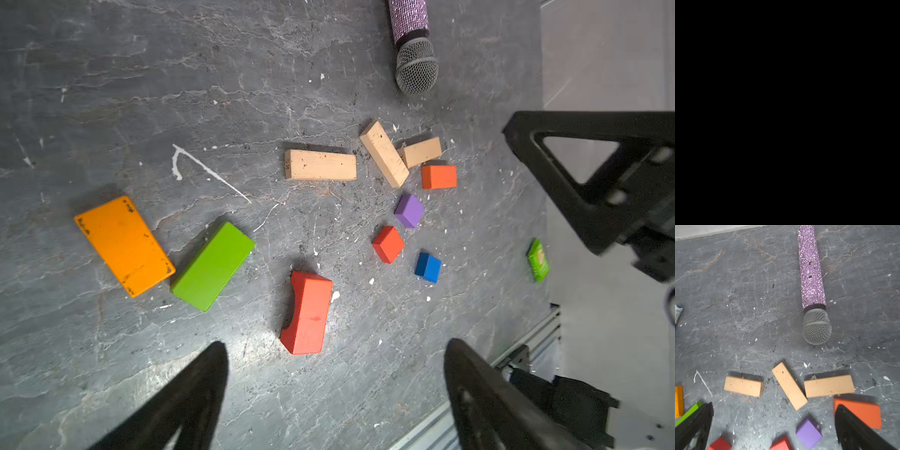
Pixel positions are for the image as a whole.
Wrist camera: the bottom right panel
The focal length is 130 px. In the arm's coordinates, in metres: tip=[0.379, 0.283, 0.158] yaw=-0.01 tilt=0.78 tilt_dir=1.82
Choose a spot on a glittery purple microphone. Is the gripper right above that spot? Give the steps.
Glittery purple microphone: pixel (812, 274)
Spot straight below the gripper: (791, 390)
Gap right in the picture ~ 0.050 m
Gap up in the picture ~ 0.188 m
Picture right, in the arm's axes = (cos(yaw), sin(yaw)) = (cos(-0.01), sin(-0.01)) = (1.000, -0.010)
Picture up, in the arm's axes = (-sin(yaw), cos(yaw)) = (0.010, 1.000)
Move = gap right * picture right + gap up * picture up = 0.050 * (1.000, -0.010) + 0.188 * (0.010, 1.000) = (0.052, 0.188) m
Target = tip + move = (0.379, 0.283) + (0.052, 0.188) = (0.431, 0.471) m
Length of the move = sqrt(0.052**2 + 0.188**2) = 0.195 m
Lined up (within 0.02 m)? 0.195 >= 0.02, so no
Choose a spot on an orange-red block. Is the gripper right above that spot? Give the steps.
Orange-red block: pixel (860, 412)
Spot straight below the gripper: (791, 390)
Gap right in the picture ~ 0.102 m
Gap up in the picture ~ -0.028 m
Picture right, in the arm's axes = (cos(yaw), sin(yaw)) = (cos(-0.01), sin(-0.01)) = (1.000, -0.010)
Picture up, in the arm's axes = (-sin(yaw), cos(yaw)) = (0.010, 1.000)
Move = gap right * picture right + gap up * picture up = 0.102 * (1.000, -0.010) + (-0.028) * (0.010, 1.000) = (0.102, -0.029) m
Target = tip + move = (0.379, 0.283) + (0.102, -0.029) = (0.481, 0.254) m
Length of the move = sqrt(0.102**2 + (-0.029)**2) = 0.106 m
Lined up (within 0.02 m)? 0.106 >= 0.02, so no
